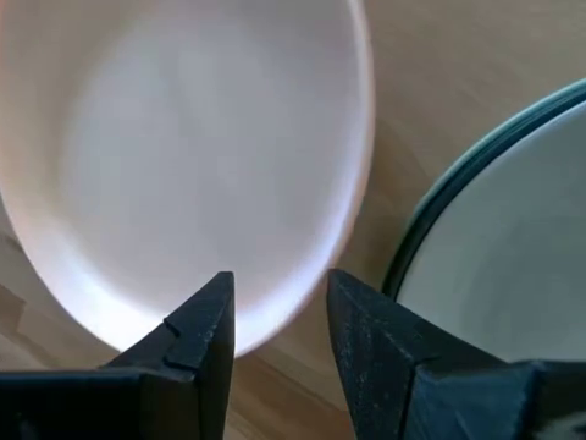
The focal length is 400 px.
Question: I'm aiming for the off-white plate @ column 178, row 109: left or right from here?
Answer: Left

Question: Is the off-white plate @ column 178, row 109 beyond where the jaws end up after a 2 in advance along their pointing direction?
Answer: Yes

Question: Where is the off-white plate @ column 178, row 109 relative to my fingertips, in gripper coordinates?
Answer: Left 1.6 in, up 1.6 in and forward 3.5 in

